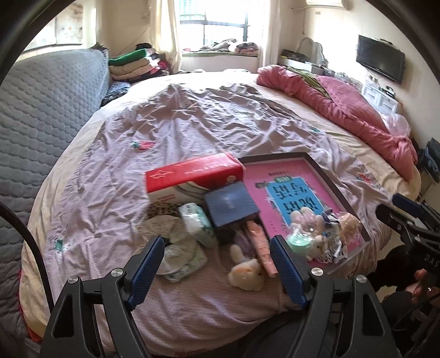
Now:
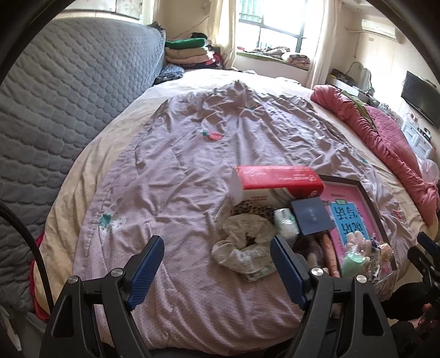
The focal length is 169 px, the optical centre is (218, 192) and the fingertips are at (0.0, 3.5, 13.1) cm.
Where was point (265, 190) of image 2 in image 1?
[169, 189]
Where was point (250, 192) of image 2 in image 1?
[155, 194]
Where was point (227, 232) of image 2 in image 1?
[142, 237]
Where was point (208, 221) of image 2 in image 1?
[131, 229]
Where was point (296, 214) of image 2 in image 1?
[209, 206]
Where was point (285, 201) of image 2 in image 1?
[198, 194]
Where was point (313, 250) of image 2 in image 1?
[236, 241]
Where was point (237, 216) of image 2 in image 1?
[150, 219]
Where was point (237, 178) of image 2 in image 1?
[145, 183]
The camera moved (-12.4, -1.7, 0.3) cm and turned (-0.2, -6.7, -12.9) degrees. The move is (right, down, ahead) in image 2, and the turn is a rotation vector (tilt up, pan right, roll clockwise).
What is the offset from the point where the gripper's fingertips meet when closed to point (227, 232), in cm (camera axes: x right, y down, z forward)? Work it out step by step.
In image 1: (142, 237)
Lens distortion: too large to triangulate
Estimated depth ≈ 27.4 cm
Right of the camera ≈ 1.6 cm
Down from the camera ≈ 6.6 cm
Offset = (right, down, depth) - fingertips = (1.6, 6.6, 27.4) - (0.0, 3.5, 13.1) = (1.6, 3.1, 14.3) cm
Between the fingers? no
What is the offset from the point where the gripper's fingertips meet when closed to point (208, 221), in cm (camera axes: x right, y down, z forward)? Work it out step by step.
In image 1: (131, 229)
Lens distortion: too large to triangulate
Estimated depth ≈ 30.2 cm
Right of the camera = (x - centre x) * depth / focal length = (208 - 218) * 30.2 / 169 = -1.8 cm
Down from the camera = (y - centre y) * depth / focal length = (221 - 192) * 30.2 / 169 = 5.2 cm
Offset = (right, down, depth) - fingertips = (-1.8, 5.2, 30.2) - (0.0, 3.5, 13.1) = (-1.8, 1.7, 17.1) cm
Between the fingers? no
